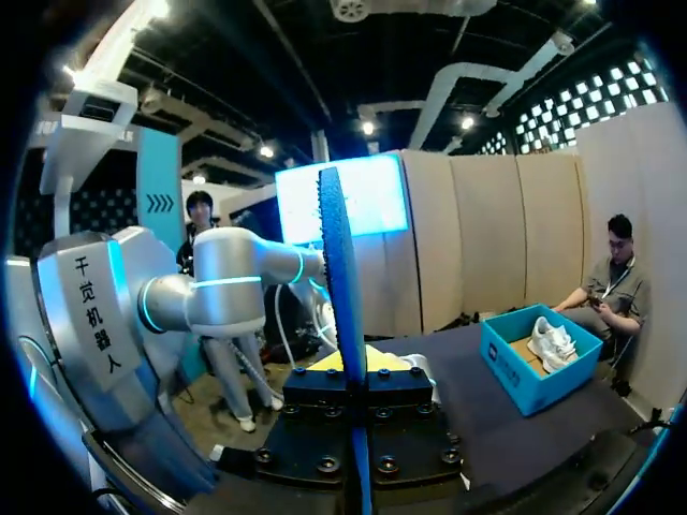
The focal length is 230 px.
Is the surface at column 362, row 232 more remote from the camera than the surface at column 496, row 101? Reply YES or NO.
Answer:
NO
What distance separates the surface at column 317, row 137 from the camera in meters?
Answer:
The surface at column 317, row 137 lies at roughly 4.29 metres from the camera.
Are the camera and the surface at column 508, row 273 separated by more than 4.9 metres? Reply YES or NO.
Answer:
NO
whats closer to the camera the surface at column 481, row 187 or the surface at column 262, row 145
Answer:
Comparing how far the surface at column 481, row 187 and the surface at column 262, row 145 are from the camera, the nearer is the surface at column 481, row 187.
